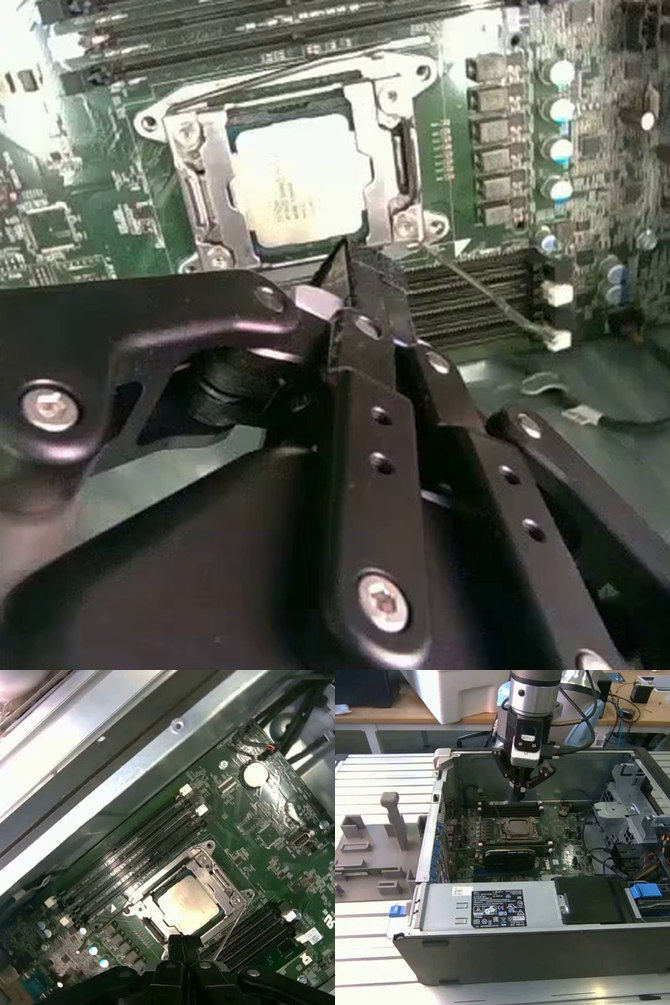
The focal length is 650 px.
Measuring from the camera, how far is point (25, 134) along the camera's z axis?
21.7 cm

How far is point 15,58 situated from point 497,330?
20.3 centimetres

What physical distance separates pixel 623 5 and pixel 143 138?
16.8cm

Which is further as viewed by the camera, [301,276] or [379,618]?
[301,276]

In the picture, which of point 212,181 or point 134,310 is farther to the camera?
point 212,181

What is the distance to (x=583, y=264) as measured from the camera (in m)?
0.26

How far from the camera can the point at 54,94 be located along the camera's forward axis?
8.33 inches

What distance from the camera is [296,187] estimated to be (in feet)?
0.74

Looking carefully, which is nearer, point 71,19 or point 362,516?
point 362,516

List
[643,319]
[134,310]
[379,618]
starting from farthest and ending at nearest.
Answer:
[643,319] → [134,310] → [379,618]

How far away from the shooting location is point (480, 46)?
0.712 feet

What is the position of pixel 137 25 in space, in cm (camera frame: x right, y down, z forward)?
(-6.3, -9.8, 20.1)

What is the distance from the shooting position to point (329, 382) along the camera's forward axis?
105 millimetres

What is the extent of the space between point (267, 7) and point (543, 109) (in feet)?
0.33

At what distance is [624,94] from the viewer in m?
0.23

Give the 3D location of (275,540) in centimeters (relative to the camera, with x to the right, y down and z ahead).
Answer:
(-0.7, 2.4, 7.6)

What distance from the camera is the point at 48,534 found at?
0.231 ft

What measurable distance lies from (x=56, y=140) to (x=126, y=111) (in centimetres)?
2.7

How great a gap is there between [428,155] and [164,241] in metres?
0.10

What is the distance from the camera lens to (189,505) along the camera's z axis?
7.6 cm

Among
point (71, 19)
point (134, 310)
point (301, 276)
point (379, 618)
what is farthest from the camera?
point (301, 276)

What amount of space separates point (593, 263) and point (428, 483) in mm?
186

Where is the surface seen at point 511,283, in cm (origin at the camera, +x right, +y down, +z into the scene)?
(7.0, -2.1, 26.0)
